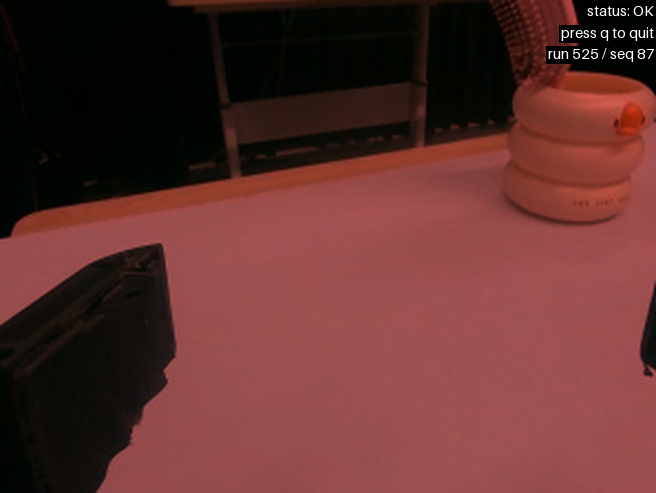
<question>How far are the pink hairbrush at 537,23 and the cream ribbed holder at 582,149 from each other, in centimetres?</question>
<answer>9.4 centimetres</answer>
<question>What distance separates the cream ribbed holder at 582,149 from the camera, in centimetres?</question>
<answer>33.4 centimetres</answer>
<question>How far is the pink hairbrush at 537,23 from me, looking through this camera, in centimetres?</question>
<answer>32.4 centimetres</answer>
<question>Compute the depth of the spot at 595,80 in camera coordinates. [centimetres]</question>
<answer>37.9 centimetres</answer>
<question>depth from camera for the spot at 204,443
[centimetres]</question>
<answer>21.2 centimetres</answer>
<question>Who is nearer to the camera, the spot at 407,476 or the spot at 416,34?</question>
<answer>the spot at 407,476</answer>
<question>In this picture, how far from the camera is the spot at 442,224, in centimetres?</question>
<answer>37.6 centimetres</answer>
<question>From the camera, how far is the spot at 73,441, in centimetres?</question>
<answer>6.4 centimetres</answer>
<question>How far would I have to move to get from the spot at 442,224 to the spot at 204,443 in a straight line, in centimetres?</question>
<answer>24.2 centimetres</answer>
